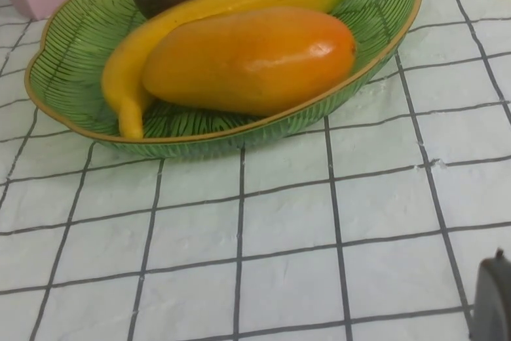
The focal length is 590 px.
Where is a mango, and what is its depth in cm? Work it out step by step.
Position in the image: (247, 63)
Endpoints: (142, 82), (356, 47)
Apparent size = √((356 - 142)² + (82 - 47)²) = 217 px
Physical size ≈ 12.6 cm
Distance from the camera = focal length × physical size / apparent size = 590 × 12.6 / 217 = 34.3 cm
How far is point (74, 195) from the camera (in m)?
0.338
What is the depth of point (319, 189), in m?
0.304
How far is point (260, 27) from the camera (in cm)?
31.8
